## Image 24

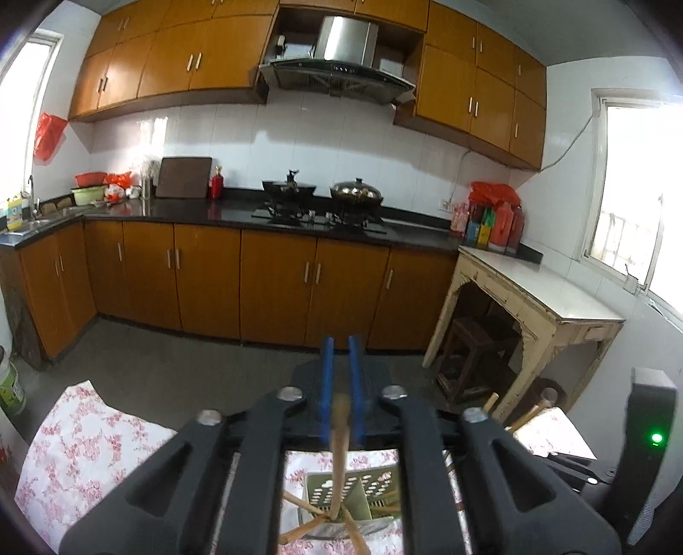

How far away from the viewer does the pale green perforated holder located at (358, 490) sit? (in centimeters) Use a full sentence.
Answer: The pale green perforated holder located at (358, 490) sits 22.8 cm from the camera.
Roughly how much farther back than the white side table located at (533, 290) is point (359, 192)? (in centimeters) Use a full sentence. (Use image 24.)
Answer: Along the optical axis, point (359, 192) is offset behind the white side table located at (533, 290) by 56.8 cm.
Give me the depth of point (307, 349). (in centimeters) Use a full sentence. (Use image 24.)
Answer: The camera sees point (307, 349) at a depth of 155.8 cm.
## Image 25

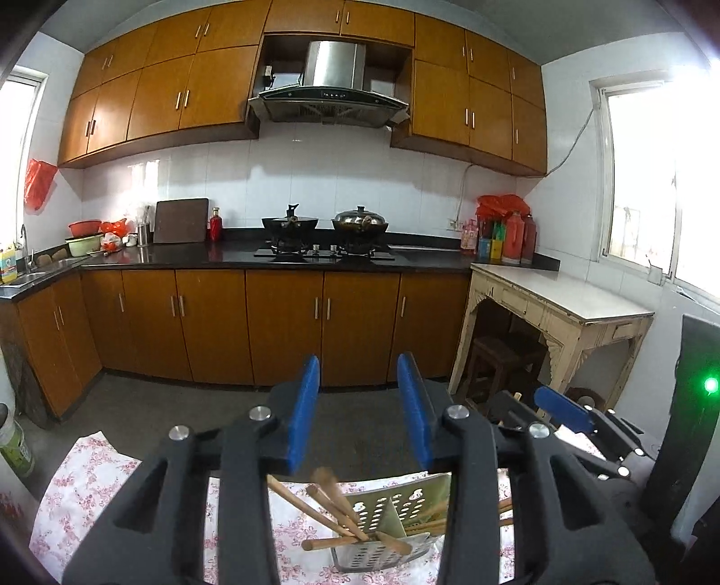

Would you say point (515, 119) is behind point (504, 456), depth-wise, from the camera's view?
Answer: yes
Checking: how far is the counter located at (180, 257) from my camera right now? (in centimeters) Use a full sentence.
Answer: In this image, the depth of the counter located at (180, 257) is roughly 124.0 cm.
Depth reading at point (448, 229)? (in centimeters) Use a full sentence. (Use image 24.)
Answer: From where the picture was taken, point (448, 229) is about 192.4 cm away.
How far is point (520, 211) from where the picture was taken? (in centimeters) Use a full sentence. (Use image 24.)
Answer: The camera sees point (520, 211) at a depth of 159.5 cm.
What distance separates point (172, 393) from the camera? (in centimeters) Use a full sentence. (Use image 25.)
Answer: From the lens, point (172, 393) is about 127.3 cm away.
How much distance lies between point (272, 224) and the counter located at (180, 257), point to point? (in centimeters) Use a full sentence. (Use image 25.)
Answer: The straight-line distance between point (272, 224) and the counter located at (180, 257) is 53.6 cm.
